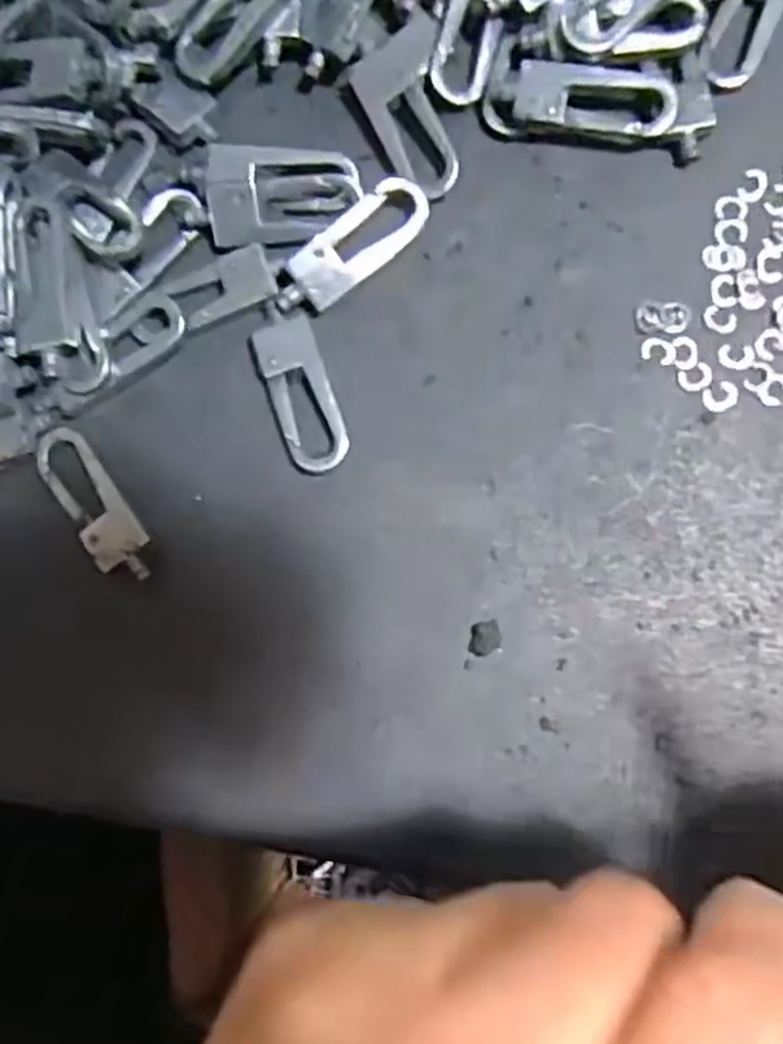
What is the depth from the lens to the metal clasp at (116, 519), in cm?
20.7
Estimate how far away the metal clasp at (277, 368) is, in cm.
20.6
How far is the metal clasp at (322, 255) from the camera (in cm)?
20.7
